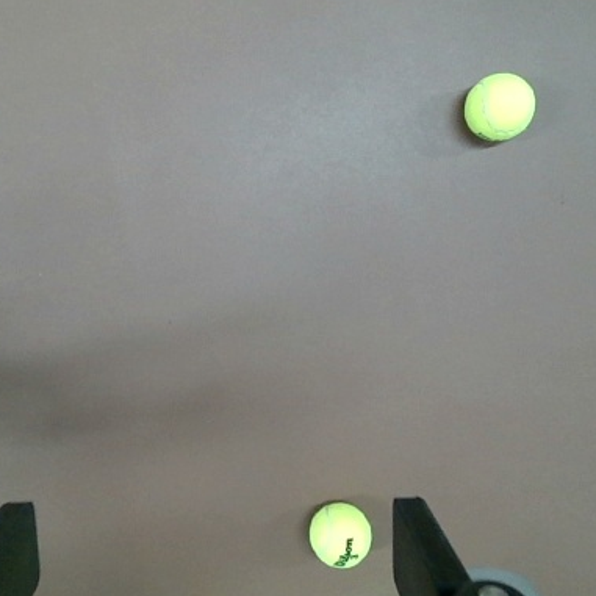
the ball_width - 71 mm.
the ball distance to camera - 643 mm.
